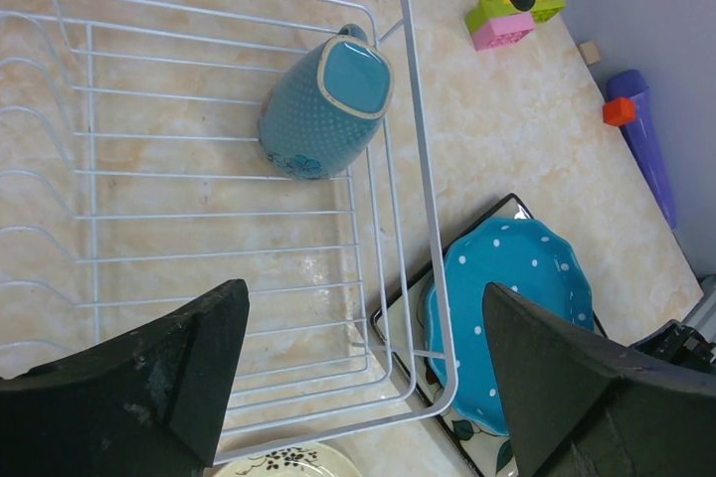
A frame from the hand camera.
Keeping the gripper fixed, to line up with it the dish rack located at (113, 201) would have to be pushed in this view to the right.
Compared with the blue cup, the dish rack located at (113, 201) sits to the left in the photo.
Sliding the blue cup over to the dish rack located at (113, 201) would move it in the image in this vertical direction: down.
